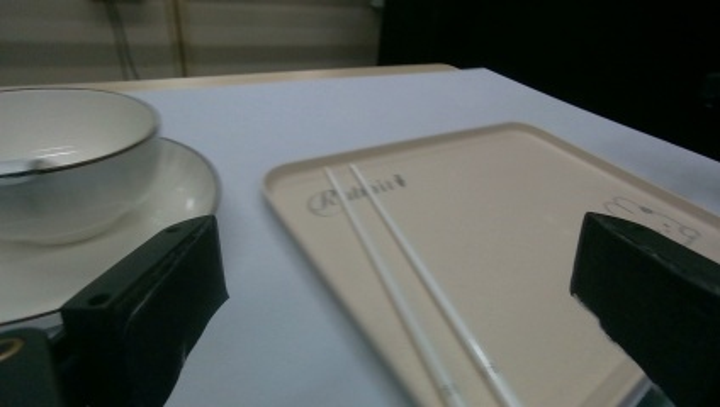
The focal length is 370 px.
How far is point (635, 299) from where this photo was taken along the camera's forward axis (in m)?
0.071

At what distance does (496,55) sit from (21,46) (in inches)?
56.85

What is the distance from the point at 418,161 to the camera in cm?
37.2

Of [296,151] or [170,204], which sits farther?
[296,151]

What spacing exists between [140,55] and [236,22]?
0.383 m

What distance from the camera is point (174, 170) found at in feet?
0.885

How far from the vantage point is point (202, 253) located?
7.9 cm

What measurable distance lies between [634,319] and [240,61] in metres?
1.693

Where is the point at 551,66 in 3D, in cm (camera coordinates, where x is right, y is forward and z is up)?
(49.4, 93.5, 34.9)

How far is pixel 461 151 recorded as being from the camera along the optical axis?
0.406 meters

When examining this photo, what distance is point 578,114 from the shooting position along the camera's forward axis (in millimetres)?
591

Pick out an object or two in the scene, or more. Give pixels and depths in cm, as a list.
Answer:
- tray (511,211): 32.4 cm

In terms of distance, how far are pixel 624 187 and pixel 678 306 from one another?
1.328ft

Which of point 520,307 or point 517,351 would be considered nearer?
point 517,351

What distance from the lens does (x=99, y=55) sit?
4.099ft

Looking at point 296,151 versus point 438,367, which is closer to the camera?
point 438,367

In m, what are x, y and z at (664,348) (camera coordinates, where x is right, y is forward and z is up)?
(0.055, 0.066, -0.026)

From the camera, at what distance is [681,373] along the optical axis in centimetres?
6.3
